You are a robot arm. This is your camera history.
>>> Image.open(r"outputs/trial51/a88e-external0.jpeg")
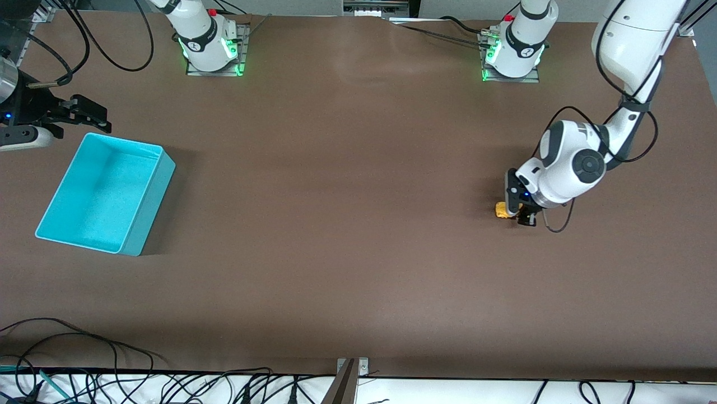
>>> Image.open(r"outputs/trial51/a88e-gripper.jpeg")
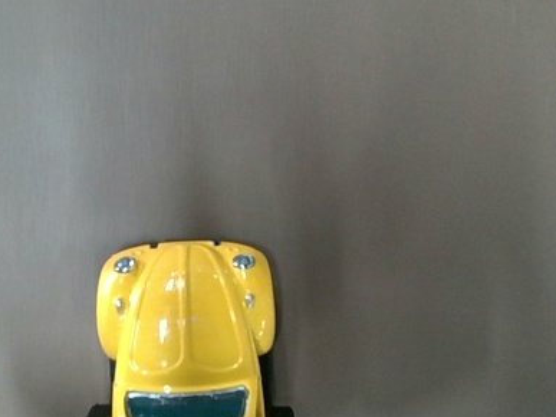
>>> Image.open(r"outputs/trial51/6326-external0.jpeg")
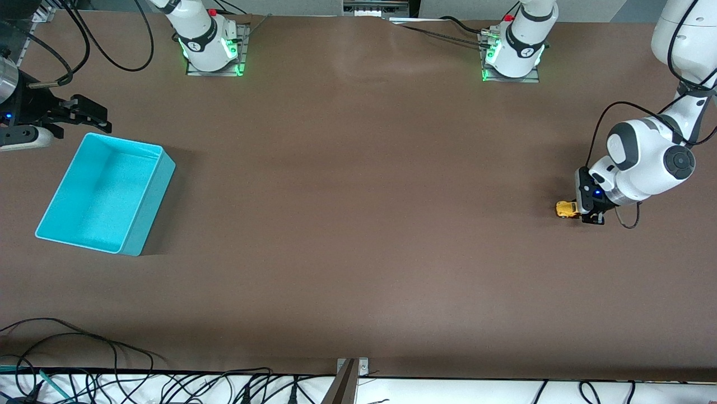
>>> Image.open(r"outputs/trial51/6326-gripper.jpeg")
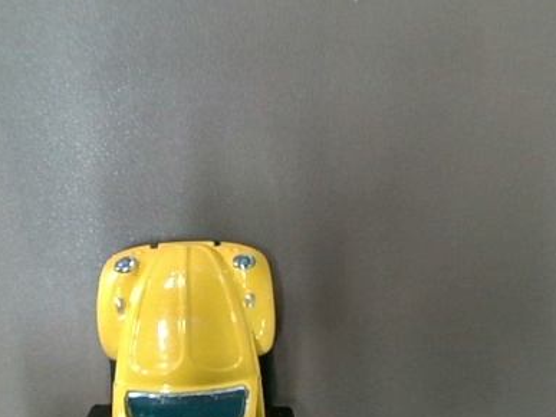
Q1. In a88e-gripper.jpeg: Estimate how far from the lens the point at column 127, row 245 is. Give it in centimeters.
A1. Approximately 15.5 centimeters.

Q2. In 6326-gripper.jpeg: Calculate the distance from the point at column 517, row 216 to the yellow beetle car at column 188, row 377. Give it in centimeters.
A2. Approximately 10.5 centimeters.

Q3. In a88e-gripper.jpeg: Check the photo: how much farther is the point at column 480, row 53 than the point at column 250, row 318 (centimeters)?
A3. Approximately 2.6 centimeters.

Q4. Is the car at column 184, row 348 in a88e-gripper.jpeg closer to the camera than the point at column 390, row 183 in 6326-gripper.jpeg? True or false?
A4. True.

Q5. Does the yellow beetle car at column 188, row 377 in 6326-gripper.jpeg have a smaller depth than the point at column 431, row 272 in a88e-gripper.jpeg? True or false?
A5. True.

